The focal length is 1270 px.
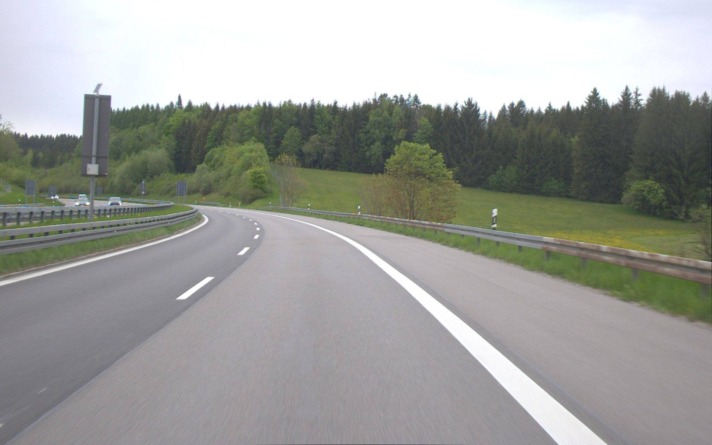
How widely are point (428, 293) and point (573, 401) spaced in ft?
36.7

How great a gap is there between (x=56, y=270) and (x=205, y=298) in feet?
30.8

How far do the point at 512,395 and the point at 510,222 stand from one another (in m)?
28.3

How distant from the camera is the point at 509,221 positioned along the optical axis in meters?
38.1

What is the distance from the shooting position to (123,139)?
4957cm

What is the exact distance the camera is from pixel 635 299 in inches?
783

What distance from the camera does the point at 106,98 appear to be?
49709mm

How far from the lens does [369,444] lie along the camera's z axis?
26.2 feet

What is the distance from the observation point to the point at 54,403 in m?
9.67

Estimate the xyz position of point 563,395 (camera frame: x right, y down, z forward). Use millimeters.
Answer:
(1646, 1389, 9985)

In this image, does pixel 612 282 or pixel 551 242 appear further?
pixel 551 242

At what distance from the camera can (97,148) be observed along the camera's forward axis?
49.7 m

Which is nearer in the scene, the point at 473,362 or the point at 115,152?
the point at 473,362

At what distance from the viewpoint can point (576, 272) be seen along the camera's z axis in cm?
2635

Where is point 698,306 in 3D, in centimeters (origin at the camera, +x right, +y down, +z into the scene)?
(476, 121, 1755)

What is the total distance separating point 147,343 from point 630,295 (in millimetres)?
9309

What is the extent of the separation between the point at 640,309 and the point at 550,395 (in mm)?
8601

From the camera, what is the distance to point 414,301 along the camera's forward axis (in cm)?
1954

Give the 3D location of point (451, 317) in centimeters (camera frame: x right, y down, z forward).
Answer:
(129, 130, 1677)

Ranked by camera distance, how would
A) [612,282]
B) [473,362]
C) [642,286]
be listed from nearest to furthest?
[473,362], [642,286], [612,282]

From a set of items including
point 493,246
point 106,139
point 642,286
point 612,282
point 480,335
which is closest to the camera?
point 480,335

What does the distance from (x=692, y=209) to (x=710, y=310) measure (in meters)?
18.6
